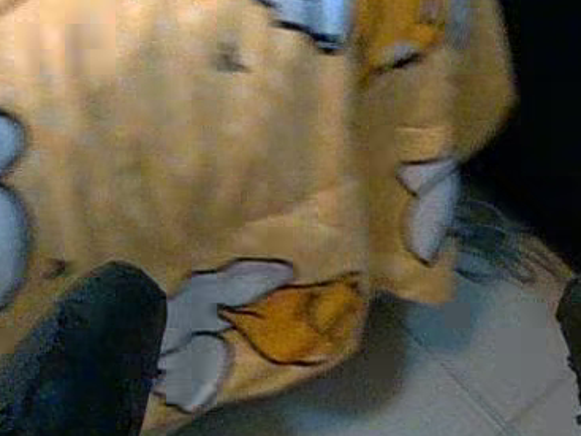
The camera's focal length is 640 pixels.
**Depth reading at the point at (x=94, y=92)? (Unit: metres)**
Maybe 0.414 meters.

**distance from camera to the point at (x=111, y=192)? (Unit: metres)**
The camera is 0.430 meters from the point at (x=111, y=192).

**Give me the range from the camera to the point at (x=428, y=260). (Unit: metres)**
0.703 meters from the camera.

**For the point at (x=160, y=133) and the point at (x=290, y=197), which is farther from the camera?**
The point at (x=290, y=197) is the more distant one.

